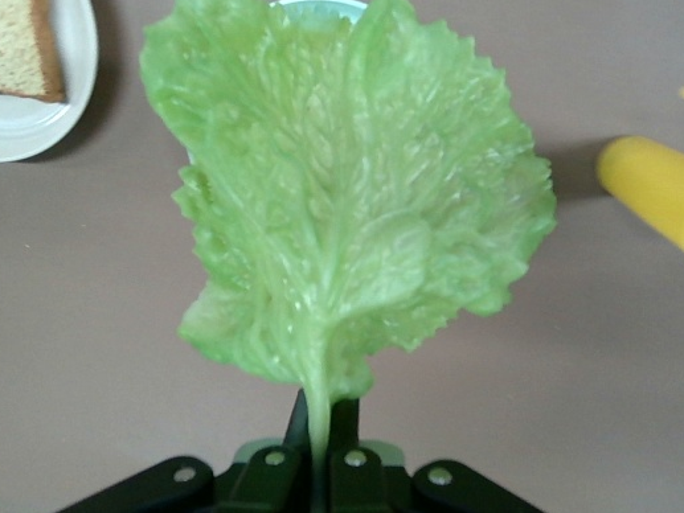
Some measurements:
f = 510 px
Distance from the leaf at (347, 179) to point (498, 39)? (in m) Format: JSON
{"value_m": 0.282}

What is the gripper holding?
A green lettuce leaf

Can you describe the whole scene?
A black gripper holds up a green lettuce leaf above a plain brownish-grey surface. At the top left is part of a white plate with a slice of bread on it, and a rounded yellow object sticks in from the right. Something pale and mostly hidden sits behind the top of the leaf.

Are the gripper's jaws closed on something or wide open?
Closed on something

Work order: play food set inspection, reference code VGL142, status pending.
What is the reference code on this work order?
The reference code is VGL142.

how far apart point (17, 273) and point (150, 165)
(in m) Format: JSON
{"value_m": 0.171}

